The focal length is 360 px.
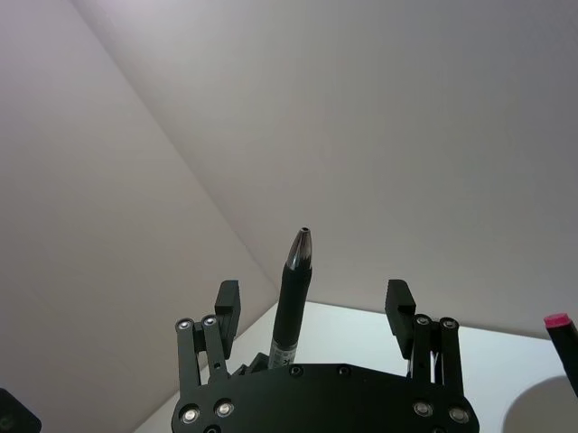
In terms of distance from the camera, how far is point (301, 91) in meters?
0.446

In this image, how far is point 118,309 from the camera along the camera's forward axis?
2.564ft

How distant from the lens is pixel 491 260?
0.380m

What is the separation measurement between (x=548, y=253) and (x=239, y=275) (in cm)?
71.6

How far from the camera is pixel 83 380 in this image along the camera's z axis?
741mm

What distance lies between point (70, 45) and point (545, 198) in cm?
91.3

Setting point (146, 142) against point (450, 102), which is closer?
point (450, 102)

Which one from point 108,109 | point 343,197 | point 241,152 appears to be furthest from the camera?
point 108,109

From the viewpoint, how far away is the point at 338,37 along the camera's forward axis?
0.357 meters

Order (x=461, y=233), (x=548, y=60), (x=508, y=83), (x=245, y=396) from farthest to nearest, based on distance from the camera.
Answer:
(x=461, y=233), (x=508, y=83), (x=548, y=60), (x=245, y=396)

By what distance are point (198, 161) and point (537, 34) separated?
0.727 meters

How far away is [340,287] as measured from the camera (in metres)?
0.689

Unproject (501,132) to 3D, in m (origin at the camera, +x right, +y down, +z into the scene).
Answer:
(0.176, -0.070, 0.293)

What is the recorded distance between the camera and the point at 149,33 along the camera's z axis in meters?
0.649

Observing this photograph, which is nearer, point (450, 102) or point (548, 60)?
point (548, 60)

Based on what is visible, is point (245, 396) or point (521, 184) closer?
point (245, 396)

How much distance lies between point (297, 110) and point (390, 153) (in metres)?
0.145

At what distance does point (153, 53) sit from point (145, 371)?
682 millimetres

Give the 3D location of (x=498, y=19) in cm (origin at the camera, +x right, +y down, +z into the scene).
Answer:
(14.7, -14.0, 24.9)

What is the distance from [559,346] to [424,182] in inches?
8.28

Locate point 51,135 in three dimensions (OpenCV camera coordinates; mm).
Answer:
(-504, -170, 739)

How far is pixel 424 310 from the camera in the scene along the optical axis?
1.739 ft

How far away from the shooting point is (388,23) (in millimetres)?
310
